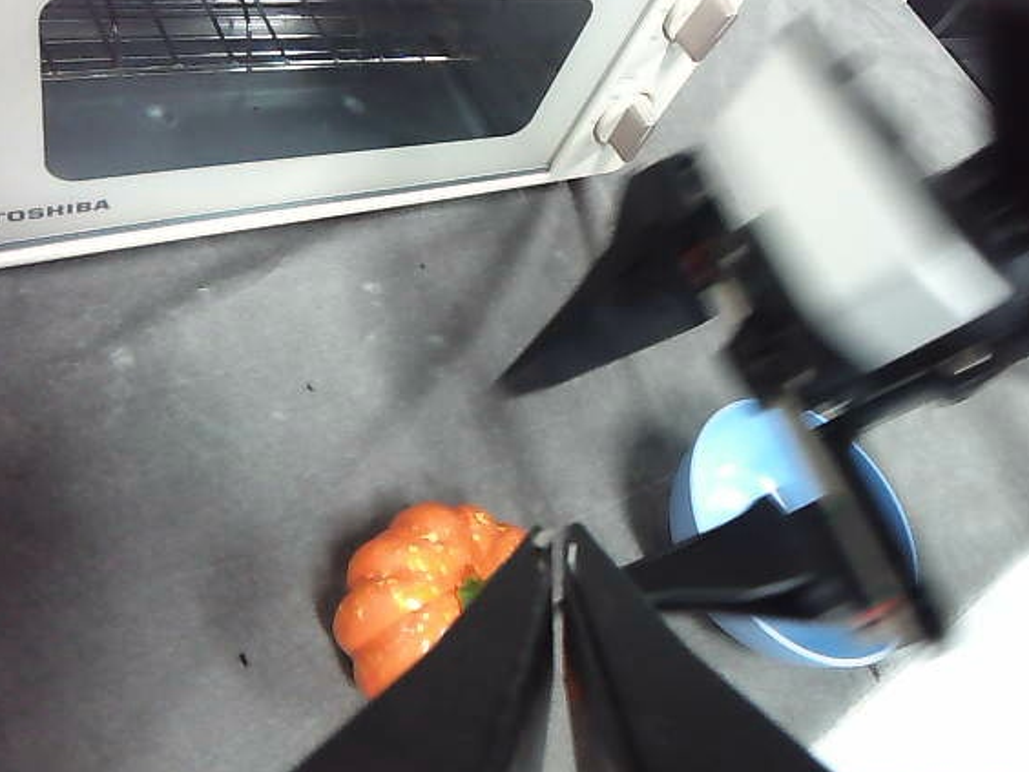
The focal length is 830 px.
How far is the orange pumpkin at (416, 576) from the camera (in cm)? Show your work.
Physical size ≈ 7.9 cm
Edges: (344, 649), (483, 510)
Size in the image = √((483 - 344)² + (649 - 510)²) = 197 px
Depth = focal length · physical size / size in the image = 830 · 7.9 / 197 = 33.3 cm
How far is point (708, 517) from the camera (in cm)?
44.7
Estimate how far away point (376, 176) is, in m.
0.42
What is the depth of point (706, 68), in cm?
70.0
